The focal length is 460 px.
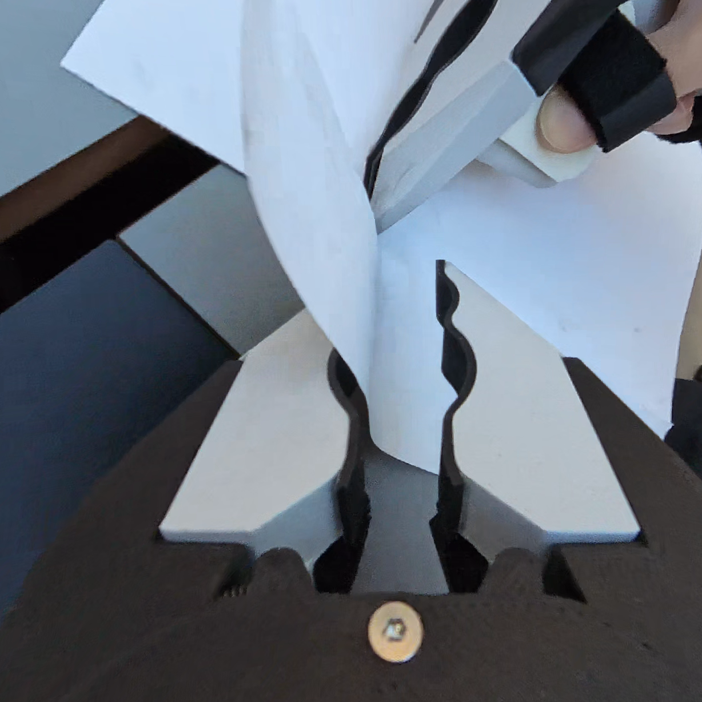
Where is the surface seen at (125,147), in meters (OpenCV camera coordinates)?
(-0.059, -0.056, 0.129)

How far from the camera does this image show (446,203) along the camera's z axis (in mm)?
170

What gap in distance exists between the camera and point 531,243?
7.41 inches

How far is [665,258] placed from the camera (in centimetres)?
22.5

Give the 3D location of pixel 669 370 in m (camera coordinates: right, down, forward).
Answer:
(0.177, 0.010, 0.233)

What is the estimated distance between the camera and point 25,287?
125 mm

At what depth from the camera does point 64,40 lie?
0.397 feet

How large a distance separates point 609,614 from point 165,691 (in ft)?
0.160

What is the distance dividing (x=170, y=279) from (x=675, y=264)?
0.250 metres

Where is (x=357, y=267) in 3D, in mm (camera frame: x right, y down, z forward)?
(3, -19, 99)

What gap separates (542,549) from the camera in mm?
63

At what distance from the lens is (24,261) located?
12.4 centimetres

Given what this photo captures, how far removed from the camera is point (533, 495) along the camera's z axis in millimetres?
67

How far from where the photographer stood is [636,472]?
0.068 meters
